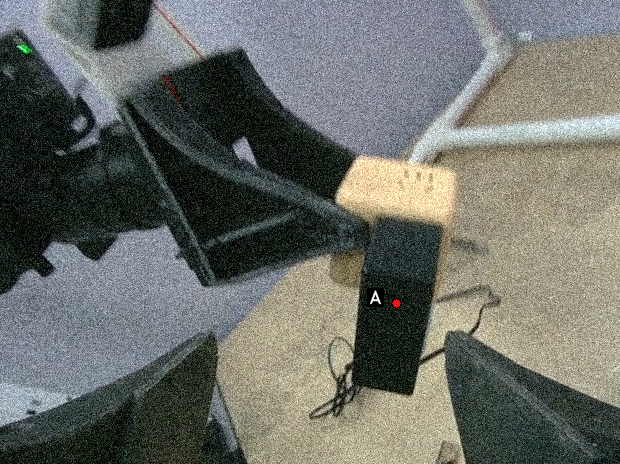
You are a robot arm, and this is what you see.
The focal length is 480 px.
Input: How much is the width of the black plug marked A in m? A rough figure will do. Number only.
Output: 0.03
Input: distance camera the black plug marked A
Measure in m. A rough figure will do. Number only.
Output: 0.20
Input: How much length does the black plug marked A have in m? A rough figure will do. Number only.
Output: 0.08
